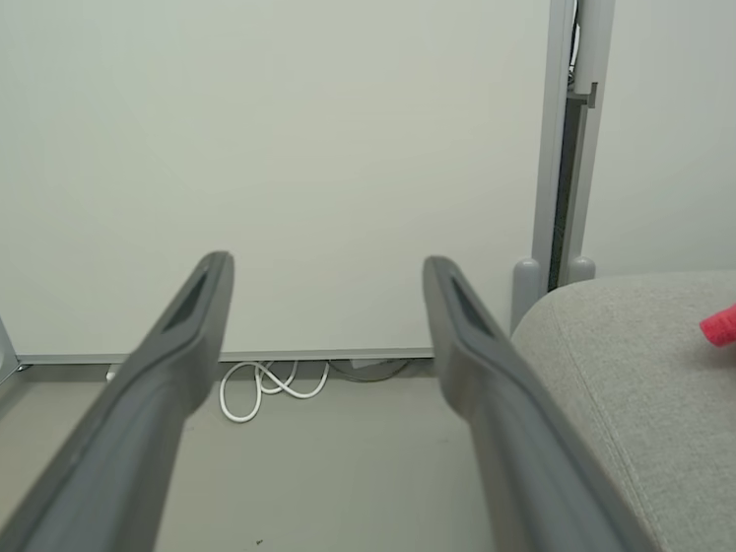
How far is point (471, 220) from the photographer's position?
2.447ft

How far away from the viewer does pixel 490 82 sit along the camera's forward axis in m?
0.65

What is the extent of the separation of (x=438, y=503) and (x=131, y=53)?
29.85 inches

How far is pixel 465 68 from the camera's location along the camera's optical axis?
2.111 ft

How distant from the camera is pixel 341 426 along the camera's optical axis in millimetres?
818

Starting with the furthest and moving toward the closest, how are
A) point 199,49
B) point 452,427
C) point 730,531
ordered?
point 452,427 → point 199,49 → point 730,531

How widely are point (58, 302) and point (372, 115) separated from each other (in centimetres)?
64.8

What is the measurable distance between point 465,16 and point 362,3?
13.5 centimetres

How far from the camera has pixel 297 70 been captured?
64.5cm

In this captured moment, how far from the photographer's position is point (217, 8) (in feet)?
2.00

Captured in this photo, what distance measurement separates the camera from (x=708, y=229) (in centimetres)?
74.3

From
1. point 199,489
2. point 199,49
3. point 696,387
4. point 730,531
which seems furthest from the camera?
point 199,489

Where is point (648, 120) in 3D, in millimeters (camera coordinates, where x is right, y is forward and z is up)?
(384, 669, 213)

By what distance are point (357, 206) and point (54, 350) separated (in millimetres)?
649

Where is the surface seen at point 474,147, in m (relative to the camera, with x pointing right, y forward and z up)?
(0.151, 0.693, 0.184)

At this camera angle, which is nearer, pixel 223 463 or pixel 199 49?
pixel 199 49

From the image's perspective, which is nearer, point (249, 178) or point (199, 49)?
point (199, 49)

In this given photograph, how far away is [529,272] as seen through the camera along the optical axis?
78.2 cm

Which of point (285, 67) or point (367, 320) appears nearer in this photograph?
point (285, 67)

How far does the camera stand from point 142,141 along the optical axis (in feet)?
2.28

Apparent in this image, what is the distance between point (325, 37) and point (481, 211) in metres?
0.34

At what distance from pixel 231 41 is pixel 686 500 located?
2.198 feet

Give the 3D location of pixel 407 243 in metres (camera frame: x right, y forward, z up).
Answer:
(0.060, 0.767, 0.050)
